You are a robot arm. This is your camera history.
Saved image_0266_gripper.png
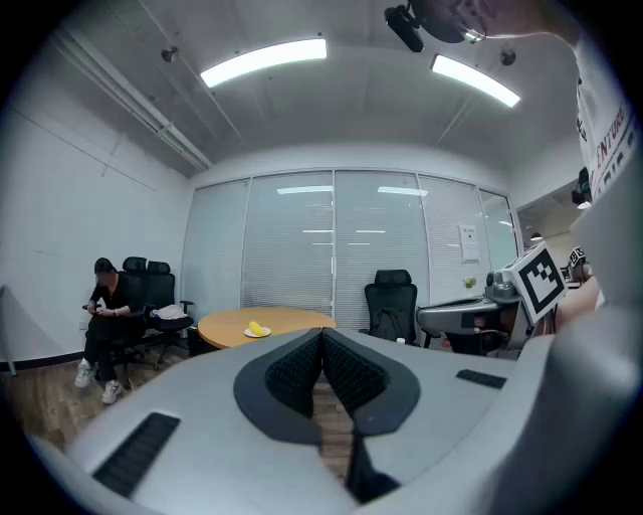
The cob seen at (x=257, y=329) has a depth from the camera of 0.78 m.
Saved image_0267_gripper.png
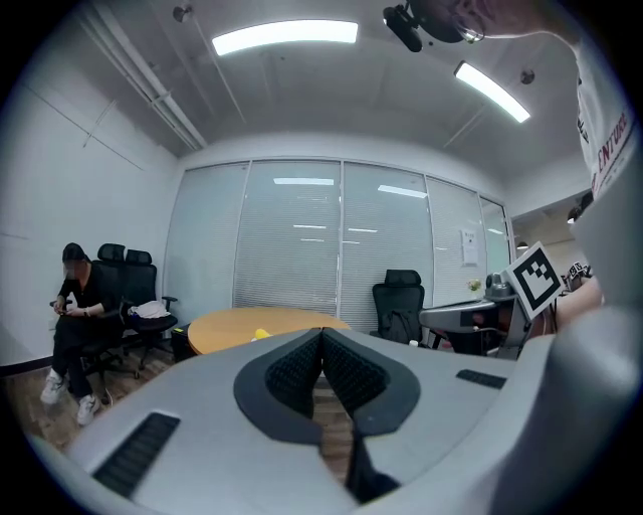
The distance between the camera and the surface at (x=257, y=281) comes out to 1.45 m.
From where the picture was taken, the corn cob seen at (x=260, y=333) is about 0.65 m away.
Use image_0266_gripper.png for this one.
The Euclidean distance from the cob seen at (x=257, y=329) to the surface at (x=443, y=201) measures 2.39 m.
